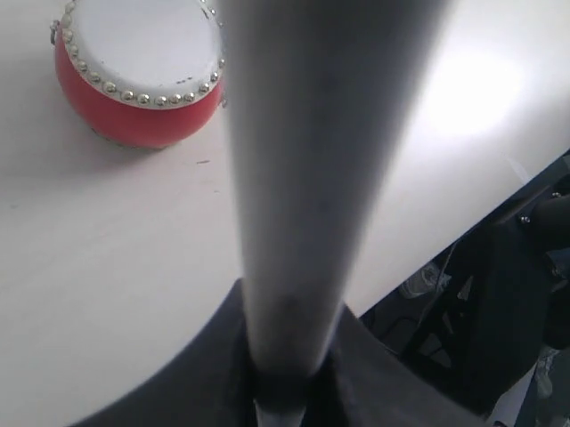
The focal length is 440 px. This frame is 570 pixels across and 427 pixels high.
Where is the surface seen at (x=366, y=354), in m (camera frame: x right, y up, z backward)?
(0.015, -0.029, -0.079)

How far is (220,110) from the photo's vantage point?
0.456 metres

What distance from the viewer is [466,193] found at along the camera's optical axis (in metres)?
0.545

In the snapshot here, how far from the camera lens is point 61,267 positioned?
14.38 inches

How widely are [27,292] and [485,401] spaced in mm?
514

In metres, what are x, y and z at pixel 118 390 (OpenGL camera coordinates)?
(-0.132, -0.158, -0.356)

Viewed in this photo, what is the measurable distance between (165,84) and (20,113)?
0.153 meters

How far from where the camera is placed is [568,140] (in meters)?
0.641

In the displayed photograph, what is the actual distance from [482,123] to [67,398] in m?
0.557

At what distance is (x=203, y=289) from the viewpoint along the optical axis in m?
0.401

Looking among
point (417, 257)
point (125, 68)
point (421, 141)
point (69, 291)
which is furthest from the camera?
point (421, 141)

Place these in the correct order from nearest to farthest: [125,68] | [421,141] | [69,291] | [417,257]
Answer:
[125,68], [69,291], [417,257], [421,141]

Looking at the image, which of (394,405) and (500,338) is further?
(500,338)

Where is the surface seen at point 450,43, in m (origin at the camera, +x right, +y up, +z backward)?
(0.229, 0.207, -0.608)

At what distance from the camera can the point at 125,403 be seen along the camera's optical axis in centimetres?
6.3

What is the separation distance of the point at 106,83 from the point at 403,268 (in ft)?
1.139

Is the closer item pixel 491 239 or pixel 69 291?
pixel 69 291

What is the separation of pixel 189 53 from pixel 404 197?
0.295 m

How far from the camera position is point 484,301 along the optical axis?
1.737 feet

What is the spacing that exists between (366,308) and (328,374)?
39.4cm

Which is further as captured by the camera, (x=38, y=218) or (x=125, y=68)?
(x=38, y=218)

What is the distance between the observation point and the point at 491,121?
594 mm

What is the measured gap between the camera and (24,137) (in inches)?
15.05
